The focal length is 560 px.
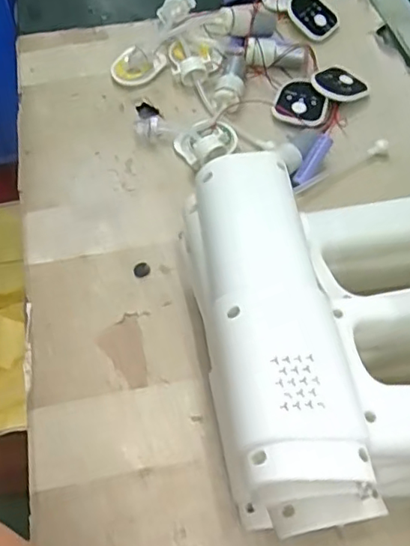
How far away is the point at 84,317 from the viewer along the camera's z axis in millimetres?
443

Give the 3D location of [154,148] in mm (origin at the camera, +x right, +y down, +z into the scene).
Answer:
(-48, -117, 517)

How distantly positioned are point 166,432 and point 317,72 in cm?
37.4

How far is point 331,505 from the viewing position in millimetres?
331

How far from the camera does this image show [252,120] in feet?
1.75

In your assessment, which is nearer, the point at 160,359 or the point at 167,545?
the point at 167,545

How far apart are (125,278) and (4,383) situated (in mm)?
822

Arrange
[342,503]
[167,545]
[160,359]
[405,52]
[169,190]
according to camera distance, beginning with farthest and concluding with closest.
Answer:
1. [405,52]
2. [169,190]
3. [160,359]
4. [167,545]
5. [342,503]

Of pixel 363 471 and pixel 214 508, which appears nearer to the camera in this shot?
pixel 363 471

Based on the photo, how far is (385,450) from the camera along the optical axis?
0.30 m

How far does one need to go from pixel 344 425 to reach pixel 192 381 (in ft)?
0.48

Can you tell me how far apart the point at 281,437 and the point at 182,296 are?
0.18m

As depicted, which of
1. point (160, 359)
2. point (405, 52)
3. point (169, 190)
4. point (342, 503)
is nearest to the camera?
point (342, 503)

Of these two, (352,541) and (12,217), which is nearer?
(352,541)

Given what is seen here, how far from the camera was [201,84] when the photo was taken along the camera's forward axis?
56.5cm

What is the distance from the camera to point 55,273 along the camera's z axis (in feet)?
1.49

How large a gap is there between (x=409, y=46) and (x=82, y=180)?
0.37m

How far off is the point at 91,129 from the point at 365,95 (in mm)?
269

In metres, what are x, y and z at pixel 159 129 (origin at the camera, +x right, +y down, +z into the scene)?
(-0.043, -0.133, 0.511)

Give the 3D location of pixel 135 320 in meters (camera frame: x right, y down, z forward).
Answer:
(-0.055, 0.036, 0.440)

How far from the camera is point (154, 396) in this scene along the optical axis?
0.41 meters

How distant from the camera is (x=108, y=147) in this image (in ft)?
1.69

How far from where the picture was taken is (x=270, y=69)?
1.841ft
